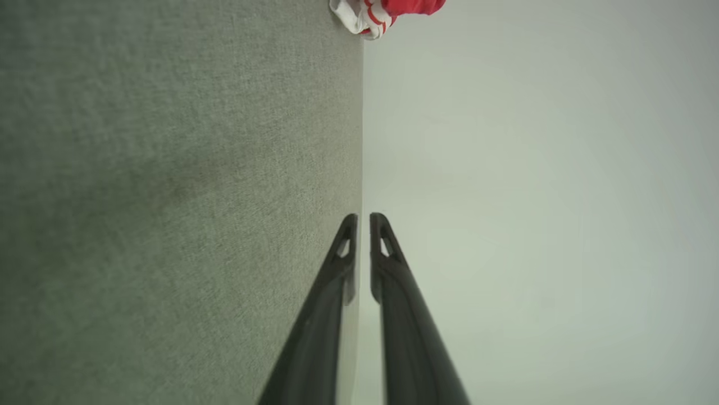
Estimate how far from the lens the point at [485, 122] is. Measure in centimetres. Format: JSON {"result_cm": 47.9}
